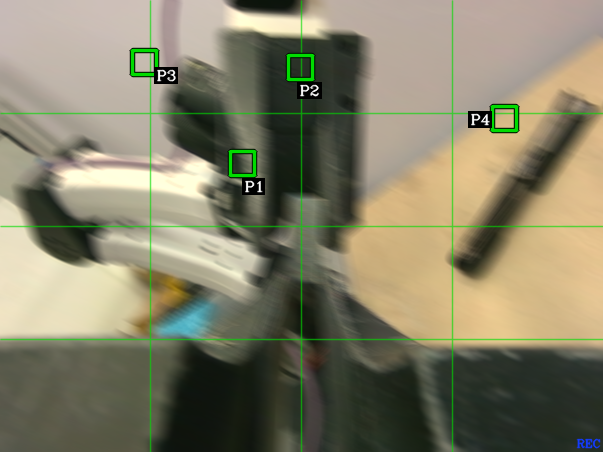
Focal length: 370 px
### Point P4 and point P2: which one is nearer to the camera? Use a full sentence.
Between point P2 and point P4, the nearer to the camera turns out to be point P2.

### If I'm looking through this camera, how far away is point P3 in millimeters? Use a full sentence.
The z-distance from the camera to point P3 is 566 mm.

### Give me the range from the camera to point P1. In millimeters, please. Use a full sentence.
Looking through the camera, point P1 is about 201 mm away.

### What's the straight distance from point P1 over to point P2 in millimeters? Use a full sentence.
In the real scene, point P1 and point P2 are separated by 61 mm, point to point.

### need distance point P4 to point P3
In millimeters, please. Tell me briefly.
Straight-line distance, point P4 to point P3: 567 mm.

